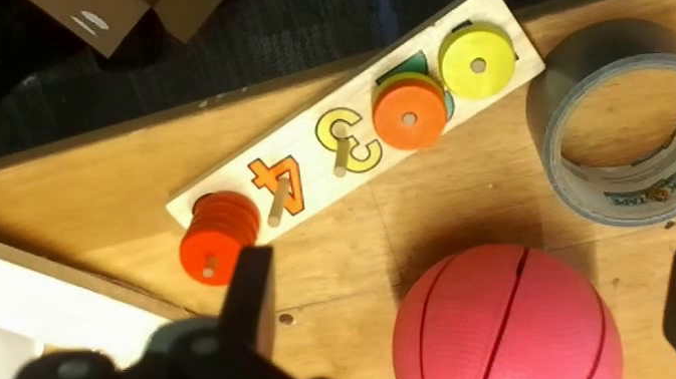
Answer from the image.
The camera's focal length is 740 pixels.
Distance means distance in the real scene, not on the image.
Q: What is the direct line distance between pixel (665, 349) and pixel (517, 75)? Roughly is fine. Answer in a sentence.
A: The distance of pixel (665, 349) from pixel (517, 75) is about 22 cm.
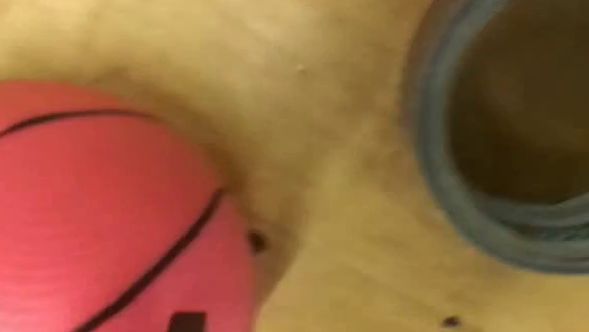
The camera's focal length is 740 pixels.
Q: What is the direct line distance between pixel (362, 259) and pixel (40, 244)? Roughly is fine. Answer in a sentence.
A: The distance of pixel (362, 259) from pixel (40, 244) is about 13 cm.
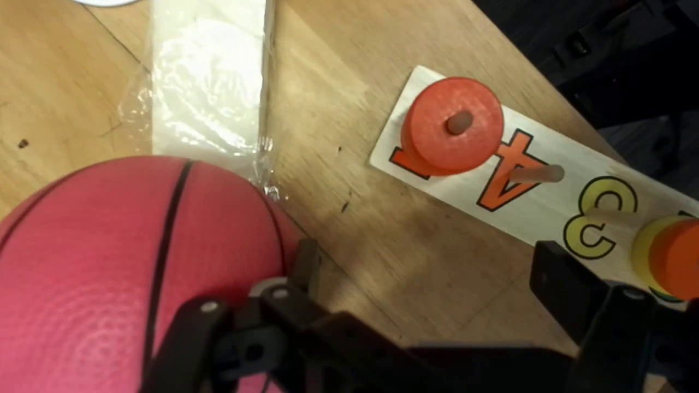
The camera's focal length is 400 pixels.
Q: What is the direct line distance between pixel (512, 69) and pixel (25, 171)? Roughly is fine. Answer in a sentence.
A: The distance of pixel (512, 69) from pixel (25, 171) is about 26 cm.
